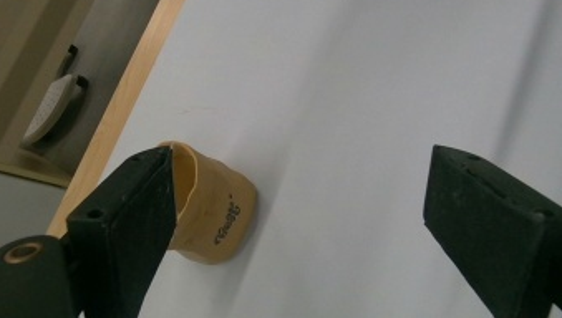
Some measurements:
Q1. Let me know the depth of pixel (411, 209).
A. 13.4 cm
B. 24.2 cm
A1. B

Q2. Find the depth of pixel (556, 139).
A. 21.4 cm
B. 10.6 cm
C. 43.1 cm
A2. A

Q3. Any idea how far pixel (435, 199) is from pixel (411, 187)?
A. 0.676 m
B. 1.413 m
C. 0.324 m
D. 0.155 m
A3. D

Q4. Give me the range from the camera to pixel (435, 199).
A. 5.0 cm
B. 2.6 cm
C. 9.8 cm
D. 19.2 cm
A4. C

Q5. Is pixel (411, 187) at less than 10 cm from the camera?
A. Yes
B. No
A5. B

